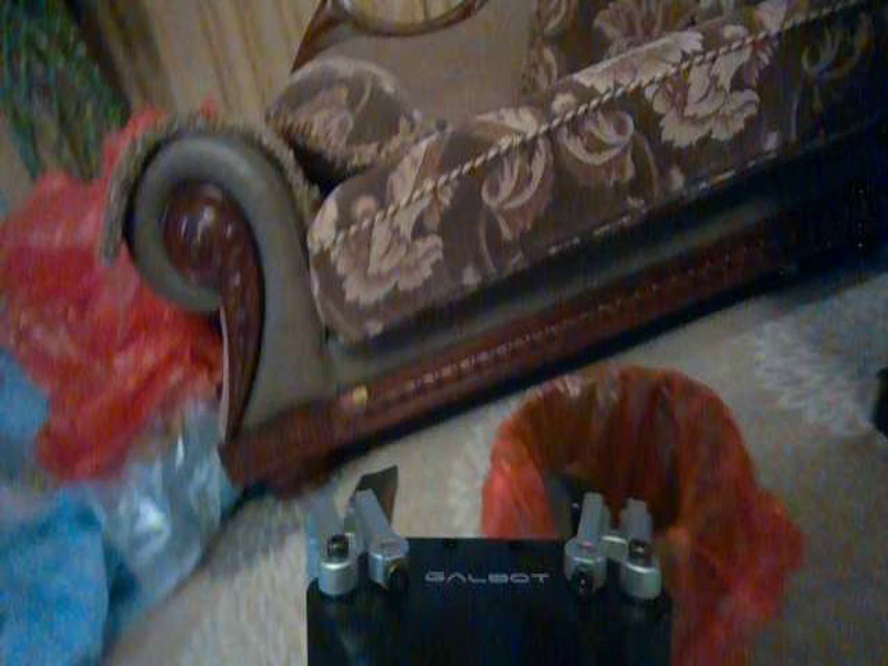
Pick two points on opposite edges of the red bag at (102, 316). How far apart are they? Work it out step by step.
Real size ≈ 65.4 cm
Endpoints: (66, 177), (135, 438)
Size in pixels = √((135 - 66)² + (438 - 177)²) = 270 px
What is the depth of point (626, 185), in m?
0.81
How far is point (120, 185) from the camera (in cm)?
76.6
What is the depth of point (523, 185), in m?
0.80
